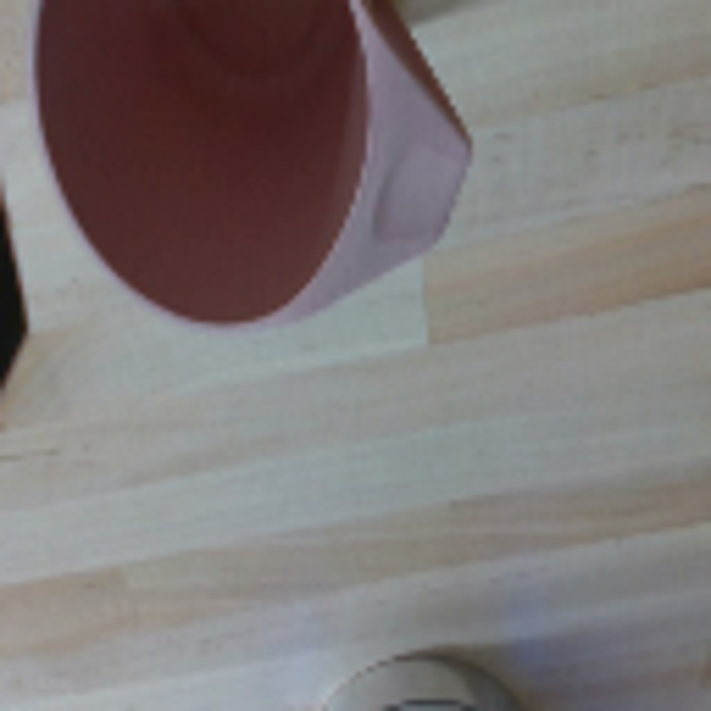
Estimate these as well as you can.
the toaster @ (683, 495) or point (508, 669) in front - not in this picture
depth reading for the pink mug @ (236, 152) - 23 cm
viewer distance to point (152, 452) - 32 cm
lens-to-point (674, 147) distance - 26 cm
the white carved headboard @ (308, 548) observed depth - not in the image
